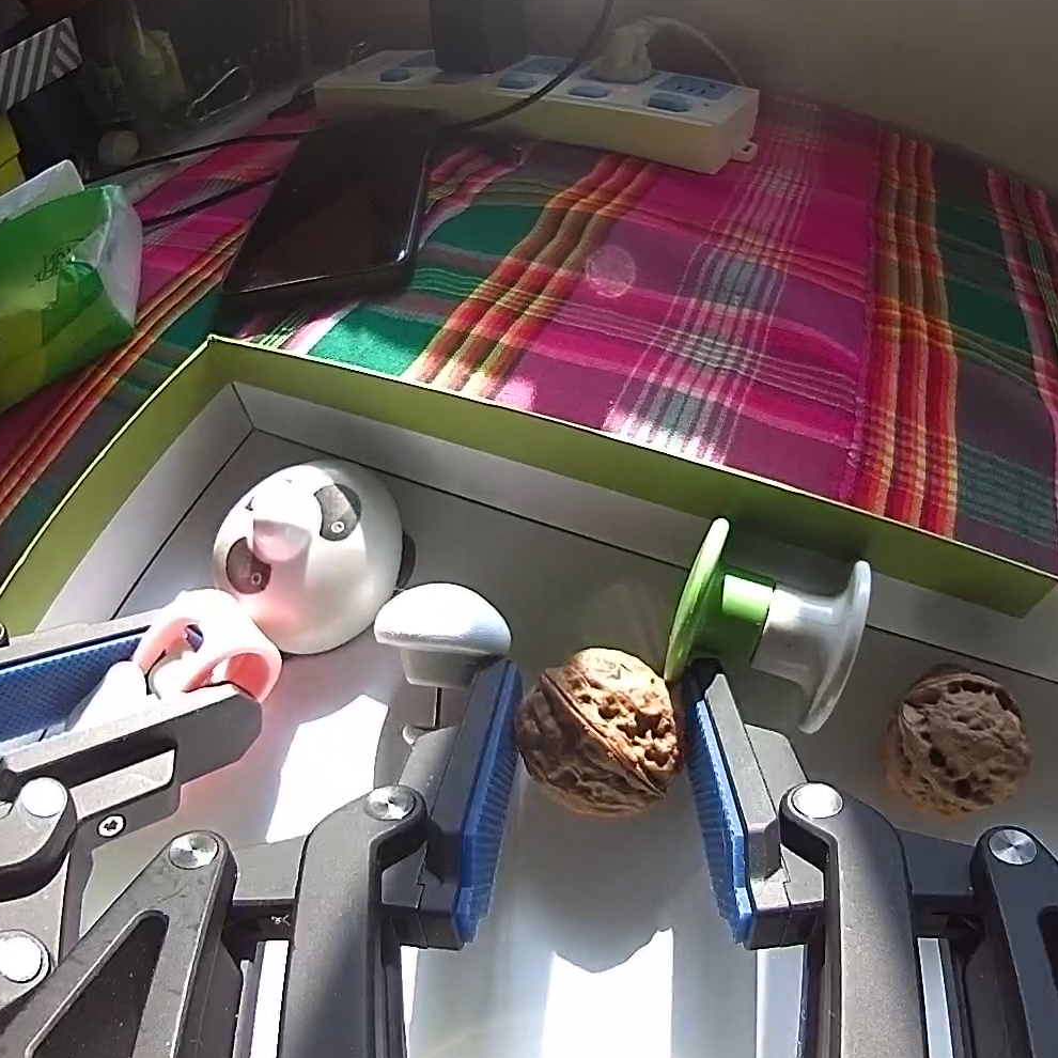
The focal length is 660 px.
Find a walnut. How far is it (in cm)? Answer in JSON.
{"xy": [595, 729], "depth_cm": 10.1}
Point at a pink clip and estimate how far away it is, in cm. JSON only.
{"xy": [238, 656], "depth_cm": 11.3}
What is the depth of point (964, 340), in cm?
20.2
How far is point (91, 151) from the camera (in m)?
0.32
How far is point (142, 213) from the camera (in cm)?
27.0
